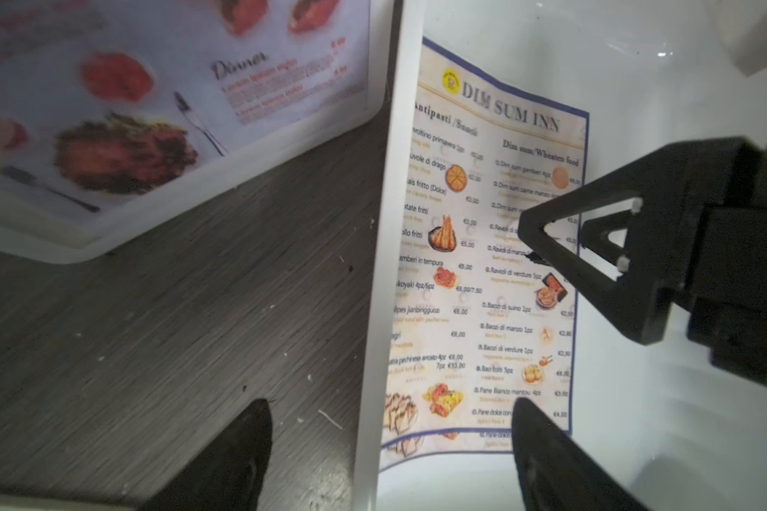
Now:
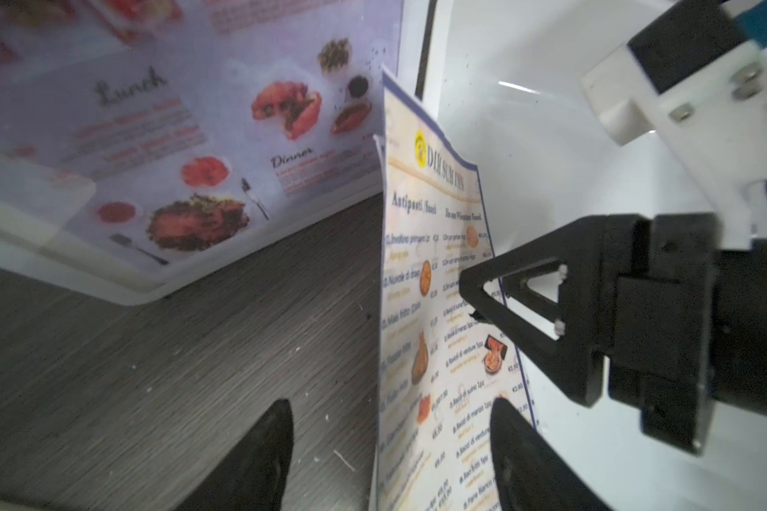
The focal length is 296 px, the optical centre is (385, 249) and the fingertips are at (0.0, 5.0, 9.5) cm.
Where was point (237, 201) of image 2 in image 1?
[175, 126]
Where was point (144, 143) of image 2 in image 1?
[4, 20]
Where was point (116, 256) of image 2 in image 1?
[21, 199]
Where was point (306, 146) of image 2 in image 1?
[257, 49]
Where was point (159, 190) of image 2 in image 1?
[53, 102]
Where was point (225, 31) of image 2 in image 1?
out of view
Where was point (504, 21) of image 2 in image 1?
out of view
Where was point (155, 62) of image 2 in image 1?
out of view
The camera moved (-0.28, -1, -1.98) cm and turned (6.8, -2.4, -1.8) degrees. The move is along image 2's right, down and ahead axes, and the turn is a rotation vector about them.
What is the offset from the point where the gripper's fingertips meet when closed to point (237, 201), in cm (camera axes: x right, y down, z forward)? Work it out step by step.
In image 1: (175, 126)
Lens distortion: small, but non-square pixels can throw off triangulation
Depth by eye ~ 13.1 cm
Right of the camera = (x - centre x) * depth / focal length = (237 - 385) * 13.1 / 296 = -6.5 cm
Down from the camera = (y - centre y) * depth / focal length = (201 - 249) * 13.1 / 296 = -2.1 cm
Offset = (right, down, depth) - fingertips = (-6.5, -2.1, 13.1) - (0.0, 5.0, 9.5) = (-6.5, -7.1, 3.6) cm
Between the fingers? no
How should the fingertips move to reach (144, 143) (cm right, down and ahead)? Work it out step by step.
In image 1: (4, 20)
Lens distortion: small
Corrected for the turn = (4, 20) rotated by (-6.8, 2.4, 1.8) degrees = (68, 71)
Shift in x = 68 - 144 = -76 px
Pixels from centre = 68 - 385 = -317 px
Depth = (focal length * move right - pixels from centre * move ahead) / shift = (296 * (-0.28) - (-317) * (-1.98)) / (-76) = (-82.88 - 627.66) / (-76) = -710.54 / (-76) = 9.3 cm
Right of the camera ~ -7.7 cm
Down from the camera ~ -3.1 cm
Offset = (right, down, depth) - fingertips = (-7.7, -3.1, 9.3) - (0.0, 5.0, 9.5) = (-7.7, -8.1, -0.2) cm
Between the fingers? no
